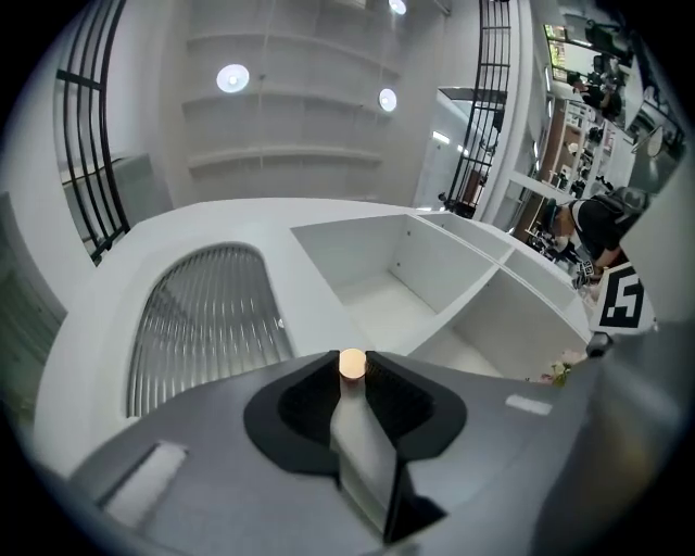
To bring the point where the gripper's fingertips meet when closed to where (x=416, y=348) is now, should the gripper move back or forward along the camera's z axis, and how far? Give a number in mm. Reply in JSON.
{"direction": "forward", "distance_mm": 37}

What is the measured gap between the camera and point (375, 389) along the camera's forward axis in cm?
9.5

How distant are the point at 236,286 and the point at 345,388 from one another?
157 millimetres

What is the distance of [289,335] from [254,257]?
130 millimetres

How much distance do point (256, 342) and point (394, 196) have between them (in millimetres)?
5385

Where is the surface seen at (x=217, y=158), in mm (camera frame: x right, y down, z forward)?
(-2810, -2507, 2456)

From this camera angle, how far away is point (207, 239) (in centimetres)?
23.6

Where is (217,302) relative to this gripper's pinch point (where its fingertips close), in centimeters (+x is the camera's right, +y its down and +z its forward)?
(-15.2, -2.4, 3.9)

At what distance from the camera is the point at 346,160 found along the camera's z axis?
3953mm

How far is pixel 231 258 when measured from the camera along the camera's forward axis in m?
0.201

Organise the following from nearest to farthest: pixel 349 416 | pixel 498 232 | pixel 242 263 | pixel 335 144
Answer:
pixel 349 416
pixel 242 263
pixel 498 232
pixel 335 144

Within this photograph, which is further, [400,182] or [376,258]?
[400,182]

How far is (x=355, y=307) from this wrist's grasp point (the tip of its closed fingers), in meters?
0.367

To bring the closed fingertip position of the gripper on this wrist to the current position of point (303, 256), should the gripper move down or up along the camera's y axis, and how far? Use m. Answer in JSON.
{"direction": "up", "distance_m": 0.078}

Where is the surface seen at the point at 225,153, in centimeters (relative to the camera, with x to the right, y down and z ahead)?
(-264.9, -260.0, 248.9)

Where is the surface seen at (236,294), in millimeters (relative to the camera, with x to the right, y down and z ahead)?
(-124, 21, 157)

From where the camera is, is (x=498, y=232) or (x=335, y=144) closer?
(x=498, y=232)

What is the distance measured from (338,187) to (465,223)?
4.465 m

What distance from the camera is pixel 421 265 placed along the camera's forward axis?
0.504 metres

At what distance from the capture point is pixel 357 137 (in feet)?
12.018

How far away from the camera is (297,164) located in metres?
3.429

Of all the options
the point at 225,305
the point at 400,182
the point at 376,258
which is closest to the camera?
the point at 225,305

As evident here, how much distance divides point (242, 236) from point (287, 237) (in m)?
0.079

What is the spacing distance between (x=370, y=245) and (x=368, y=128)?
16.697 ft

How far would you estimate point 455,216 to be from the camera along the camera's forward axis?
59.9 cm

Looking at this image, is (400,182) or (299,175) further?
(400,182)

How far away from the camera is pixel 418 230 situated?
0.477 m
